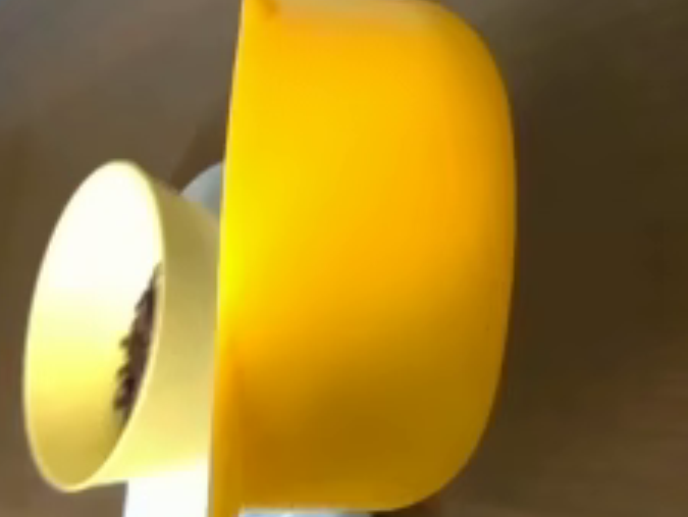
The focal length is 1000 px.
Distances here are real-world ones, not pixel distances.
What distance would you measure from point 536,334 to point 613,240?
0.04 meters

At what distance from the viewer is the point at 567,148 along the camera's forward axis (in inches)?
12.16

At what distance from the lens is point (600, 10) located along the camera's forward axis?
311 mm

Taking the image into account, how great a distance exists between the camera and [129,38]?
0.59 metres

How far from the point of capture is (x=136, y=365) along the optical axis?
397 millimetres

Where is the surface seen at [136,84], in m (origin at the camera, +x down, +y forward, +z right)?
(-0.102, 0.577, -0.123)

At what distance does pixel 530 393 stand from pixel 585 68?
3.89 inches

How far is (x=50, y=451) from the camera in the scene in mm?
369

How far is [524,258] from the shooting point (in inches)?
12.30

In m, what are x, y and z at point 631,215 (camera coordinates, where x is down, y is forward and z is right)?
(-0.012, 0.286, 0.078)

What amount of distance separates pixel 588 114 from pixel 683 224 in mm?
50

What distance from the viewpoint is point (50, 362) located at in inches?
15.57

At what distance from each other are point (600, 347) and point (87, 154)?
41.1 centimetres

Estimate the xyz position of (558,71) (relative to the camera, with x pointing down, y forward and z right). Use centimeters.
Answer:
(-5.8, 31.9, 6.5)

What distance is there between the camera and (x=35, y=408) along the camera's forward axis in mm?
384

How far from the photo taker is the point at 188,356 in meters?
0.32
